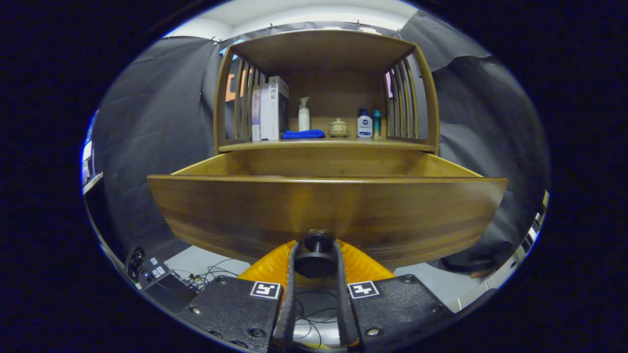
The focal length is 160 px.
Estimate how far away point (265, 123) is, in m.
0.50
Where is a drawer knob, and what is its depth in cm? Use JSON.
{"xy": [316, 257], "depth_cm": 10.2}
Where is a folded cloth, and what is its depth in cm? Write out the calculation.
Position in the image: (303, 134)
Edge pixels: (282, 135), (324, 133)
Size in pixels = √((324 − 282)² + (135 − 133)²) = 42 px
Actual size ≈ 14.3 cm
Depth = focal length × actual size ÷ size in pixels = 160 × 14.3 ÷ 42 = 54.5 cm
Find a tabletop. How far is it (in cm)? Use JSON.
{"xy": [326, 145], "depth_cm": 32.6}
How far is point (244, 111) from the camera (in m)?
0.45
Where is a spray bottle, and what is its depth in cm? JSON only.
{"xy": [304, 113], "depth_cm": 58.5}
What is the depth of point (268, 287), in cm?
6.0
